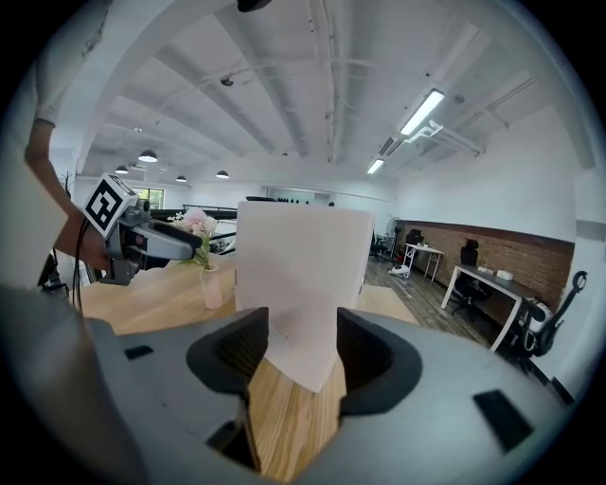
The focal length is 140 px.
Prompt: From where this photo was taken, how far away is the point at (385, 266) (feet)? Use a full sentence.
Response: The estimated depth of the point at (385, 266) from the camera is 11.8ft.

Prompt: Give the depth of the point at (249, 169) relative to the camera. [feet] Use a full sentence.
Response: The point at (249, 169) is at a depth of 18.2ft.

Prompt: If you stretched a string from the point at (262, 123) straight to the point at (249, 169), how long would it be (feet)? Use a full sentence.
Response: The actual distance between the point at (262, 123) and the point at (249, 169) is close to 7.9ft.

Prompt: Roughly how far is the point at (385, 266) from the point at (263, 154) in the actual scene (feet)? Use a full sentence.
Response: The segment joining the point at (385, 266) and the point at (263, 154) has a length of 20.1ft.

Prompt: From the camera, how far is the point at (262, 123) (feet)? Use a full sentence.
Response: Measured from the camera, the point at (262, 123) is 11.3ft away.

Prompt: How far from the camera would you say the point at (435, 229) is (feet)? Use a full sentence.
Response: From the viewpoint of this photo, the point at (435, 229) is 9.3ft away.

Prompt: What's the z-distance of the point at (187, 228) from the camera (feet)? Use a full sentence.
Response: The z-distance from the camera to the point at (187, 228) is 1.0ft.

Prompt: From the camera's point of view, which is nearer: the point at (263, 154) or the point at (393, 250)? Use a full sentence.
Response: Out of the point at (263, 154) and the point at (393, 250), closest to the camera is the point at (393, 250).

